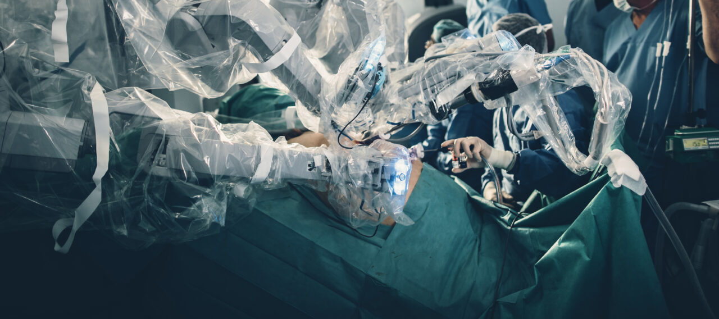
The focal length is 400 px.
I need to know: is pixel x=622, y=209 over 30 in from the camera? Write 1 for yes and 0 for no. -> 1
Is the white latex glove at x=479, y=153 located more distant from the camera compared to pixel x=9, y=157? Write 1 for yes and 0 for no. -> 1
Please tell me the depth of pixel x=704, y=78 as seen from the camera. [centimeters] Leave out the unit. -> 141.0
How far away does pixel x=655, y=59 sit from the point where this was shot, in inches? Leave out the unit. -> 59.7
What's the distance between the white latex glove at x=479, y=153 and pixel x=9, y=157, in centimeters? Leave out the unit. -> 121.0
